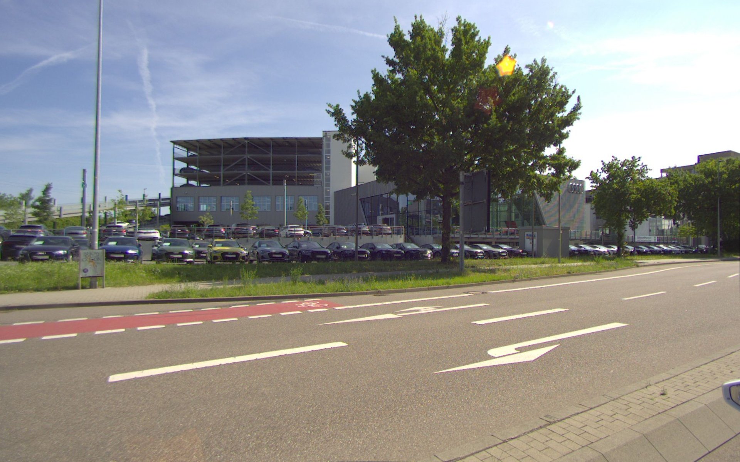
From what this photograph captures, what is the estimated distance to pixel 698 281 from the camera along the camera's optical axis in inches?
551

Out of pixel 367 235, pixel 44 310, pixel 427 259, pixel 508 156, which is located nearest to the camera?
pixel 44 310

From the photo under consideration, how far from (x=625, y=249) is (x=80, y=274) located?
38.9 metres

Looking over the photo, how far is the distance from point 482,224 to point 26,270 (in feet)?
56.6

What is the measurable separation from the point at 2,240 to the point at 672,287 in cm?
3396

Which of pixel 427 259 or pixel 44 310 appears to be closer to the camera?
pixel 44 310

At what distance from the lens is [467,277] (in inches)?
607

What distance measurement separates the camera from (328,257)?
2160cm

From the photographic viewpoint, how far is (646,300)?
9568 mm

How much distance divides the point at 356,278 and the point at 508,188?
16816mm

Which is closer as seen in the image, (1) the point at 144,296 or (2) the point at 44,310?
(2) the point at 44,310

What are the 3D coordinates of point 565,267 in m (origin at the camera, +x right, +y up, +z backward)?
(10.06, -1.71, -19.87)

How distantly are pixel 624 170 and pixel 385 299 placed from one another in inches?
1311

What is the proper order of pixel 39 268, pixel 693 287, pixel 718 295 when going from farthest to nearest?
pixel 39 268
pixel 693 287
pixel 718 295

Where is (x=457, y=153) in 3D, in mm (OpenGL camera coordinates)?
(4433, 4058, -19937)

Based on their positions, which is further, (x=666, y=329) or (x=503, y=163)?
(x=503, y=163)

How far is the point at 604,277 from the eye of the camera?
16.5m

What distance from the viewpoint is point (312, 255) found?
22.8 meters

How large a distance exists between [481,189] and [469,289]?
606 centimetres

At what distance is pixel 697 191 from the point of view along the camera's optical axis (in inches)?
1689

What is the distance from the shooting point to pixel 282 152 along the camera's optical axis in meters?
79.7

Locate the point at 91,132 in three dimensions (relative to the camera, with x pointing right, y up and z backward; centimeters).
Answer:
(-933, 325, -1260)

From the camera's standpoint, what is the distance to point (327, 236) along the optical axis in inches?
1565
